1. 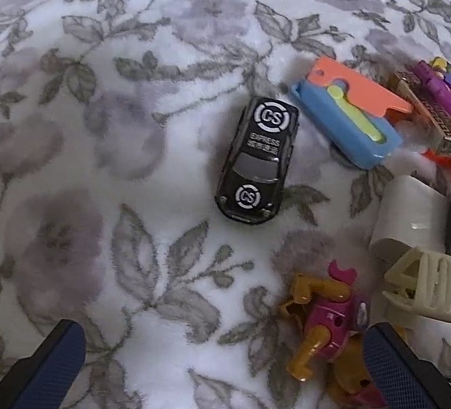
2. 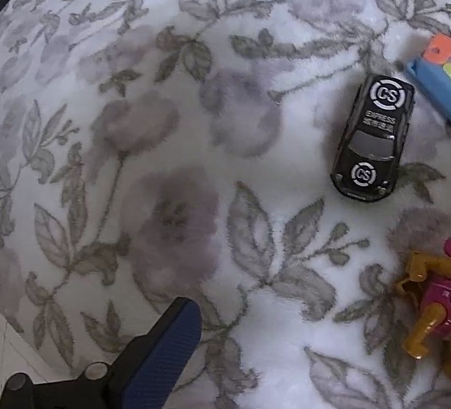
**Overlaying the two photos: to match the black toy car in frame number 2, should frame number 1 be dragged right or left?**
right

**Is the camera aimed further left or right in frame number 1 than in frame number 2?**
right

